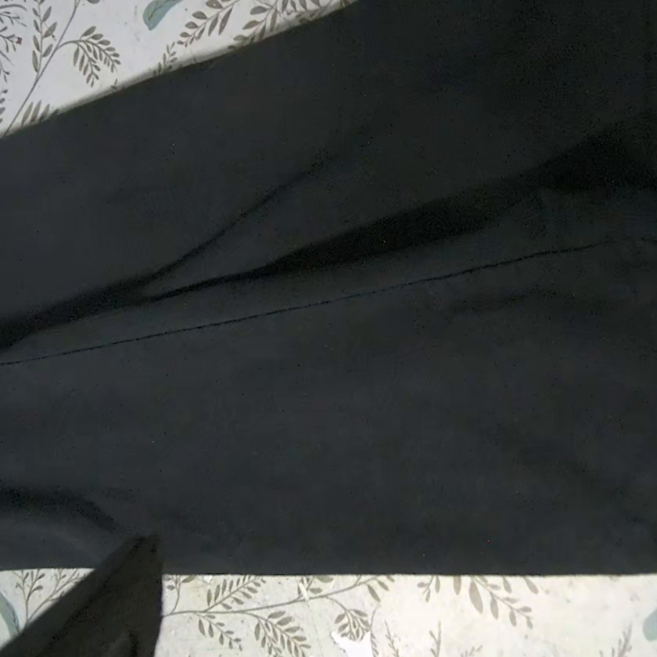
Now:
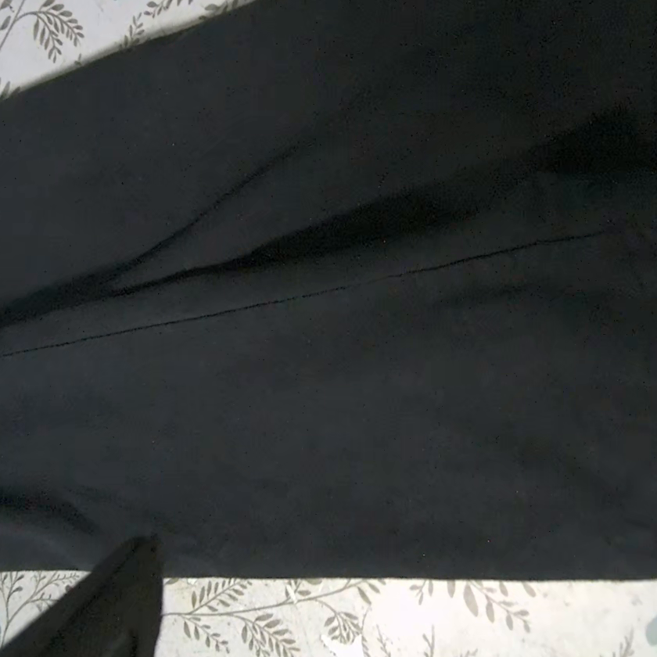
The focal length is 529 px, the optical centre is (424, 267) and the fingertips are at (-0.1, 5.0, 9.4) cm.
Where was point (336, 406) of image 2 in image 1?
[349, 408]
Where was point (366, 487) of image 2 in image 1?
[377, 486]
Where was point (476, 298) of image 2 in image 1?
[483, 305]
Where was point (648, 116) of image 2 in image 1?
[641, 139]
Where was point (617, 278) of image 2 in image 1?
[613, 286]
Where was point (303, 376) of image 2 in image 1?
[319, 379]
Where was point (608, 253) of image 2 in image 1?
[604, 263]
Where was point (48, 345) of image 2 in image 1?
[78, 349]
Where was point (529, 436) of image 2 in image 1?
[532, 436]
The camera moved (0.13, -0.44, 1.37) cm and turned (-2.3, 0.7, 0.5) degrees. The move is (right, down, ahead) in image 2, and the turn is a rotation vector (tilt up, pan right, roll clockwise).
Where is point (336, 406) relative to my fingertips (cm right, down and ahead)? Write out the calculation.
Match in image 1: (349, 408)
Lens distortion: small
With the camera's turn undone = (349, 408) rotated by (2.3, -0.7, -0.5) degrees = (344, 386)
Shift in y = 386 - 406 = -20 px
Pixels from centre = 386 - 267 = 119 px
Depth = (focal length * move down - pixels from centre * move ahead) / shift = (529 * (-0.44) - 119 * 1.37) / (-20) = (-232.76 - 163.03) / (-20) = -395.79 / (-20) = 19.8 cm
Right of the camera ~ -3.3 cm
Down from the camera ~ 4.9 cm
Offset = (right, down, depth) - fingertips = (-3.3, 4.9, 19.8) - (-0.1, 5.0, 9.4) = (-3.2, -0.1, 10.4) cm
Between the fingers? no
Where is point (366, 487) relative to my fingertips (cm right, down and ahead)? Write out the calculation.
Match in image 1: (377, 486)
Lens distortion: small
With the camera's turn undone = (377, 486) rotated by (2.3, -0.7, -0.5) degrees = (373, 462)
Shift in y = 462 - 487 = -25 px
Pixels from centre = 462 - 267 = 195 px
Depth = (focal length * move down - pixels from centre * move ahead) / shift = (529 * (-0.44) - 195 * 1.37) / (-25) = (-232.76 - 267.15) / (-25) = -499.91 / (-25) = 20.0 cm
Right of the camera ~ -2.2 cm
Down from the camera ~ 7.8 cm
Offset = (right, down, depth) - fingertips = (-2.2, 7.8, 20.0) - (-0.1, 5.0, 9.4) = (-2.1, 2.8, 10.6) cm
Between the fingers? no
